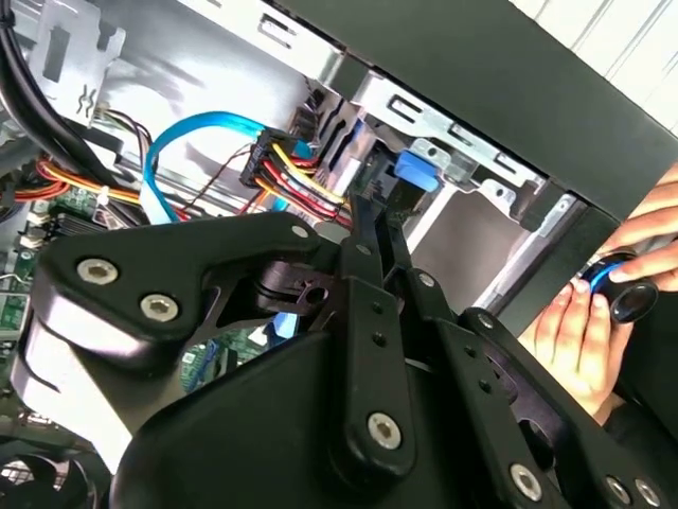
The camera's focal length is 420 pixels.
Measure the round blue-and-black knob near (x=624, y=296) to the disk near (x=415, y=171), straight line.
314mm
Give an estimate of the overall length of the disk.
19mm
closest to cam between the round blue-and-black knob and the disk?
the disk
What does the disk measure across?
11mm
